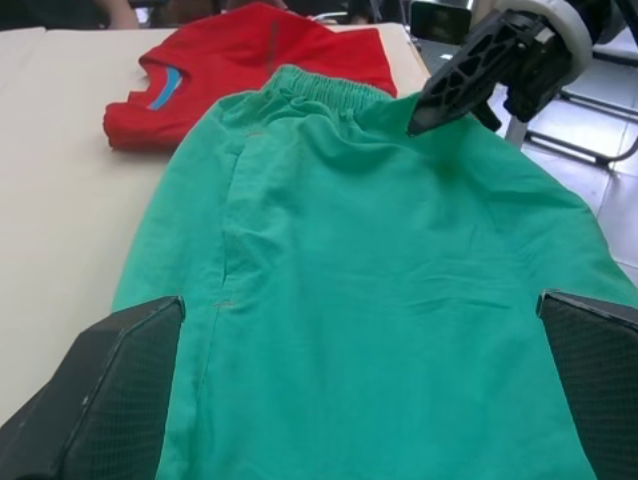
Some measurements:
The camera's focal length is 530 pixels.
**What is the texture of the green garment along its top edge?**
Gathered and ruffled, like an elastic waistband

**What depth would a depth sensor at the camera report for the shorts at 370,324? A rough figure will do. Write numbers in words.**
twenty-four centimetres

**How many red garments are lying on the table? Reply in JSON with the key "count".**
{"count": 1}

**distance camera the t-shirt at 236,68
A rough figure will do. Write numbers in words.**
forty-seven centimetres

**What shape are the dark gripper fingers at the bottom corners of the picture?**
They are wedge-shaped, narrowing towards their tips.

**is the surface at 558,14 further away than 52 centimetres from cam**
no

